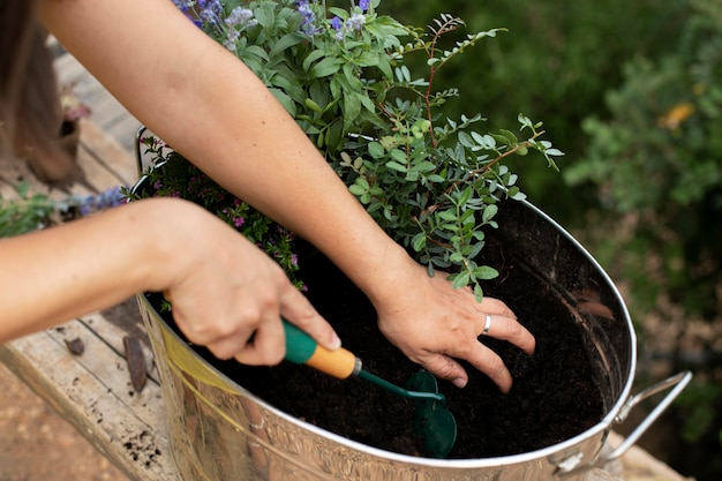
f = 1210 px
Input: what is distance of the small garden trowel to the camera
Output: about 41.9 inches
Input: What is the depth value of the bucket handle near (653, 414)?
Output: about 40.2 inches
